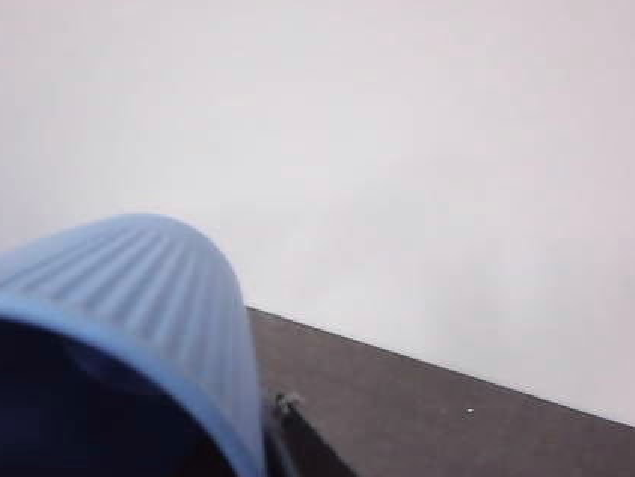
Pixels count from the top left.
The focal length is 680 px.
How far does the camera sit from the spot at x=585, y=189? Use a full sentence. Measured from the camera, the spot at x=585, y=189 is 641 mm away.
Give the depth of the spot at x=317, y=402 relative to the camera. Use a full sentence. The z-distance from the camera to the spot at x=317, y=402 is 775 mm.
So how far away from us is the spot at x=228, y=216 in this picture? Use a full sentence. As far as I can tell, the spot at x=228, y=216 is 879 mm from the camera.
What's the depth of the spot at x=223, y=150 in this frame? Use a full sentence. In camera coordinates, the spot at x=223, y=150 has a depth of 826 mm.
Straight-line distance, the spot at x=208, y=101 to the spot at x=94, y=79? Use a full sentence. Going straight from the spot at x=208, y=101 to the spot at x=94, y=79 covers 177 mm.
